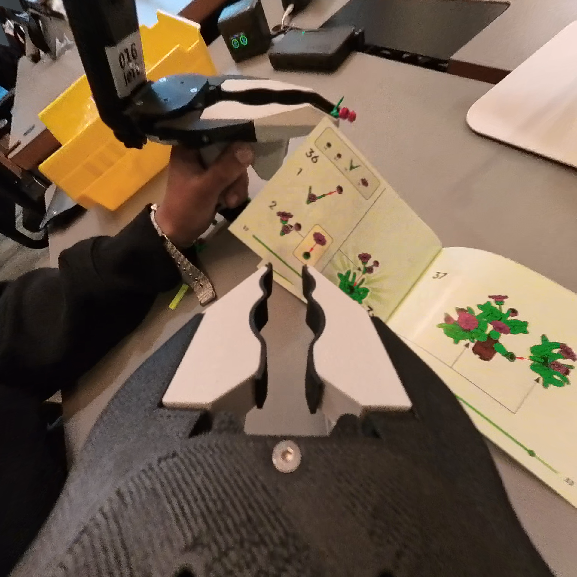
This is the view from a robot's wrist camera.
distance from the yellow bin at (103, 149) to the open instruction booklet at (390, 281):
41.8 centimeters
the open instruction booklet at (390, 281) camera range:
18.2 centimeters
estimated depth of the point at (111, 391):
26.3 centimeters
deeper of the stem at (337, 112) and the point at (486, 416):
the stem at (337, 112)
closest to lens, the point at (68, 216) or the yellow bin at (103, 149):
the yellow bin at (103, 149)
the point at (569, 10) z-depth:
24.5 centimeters
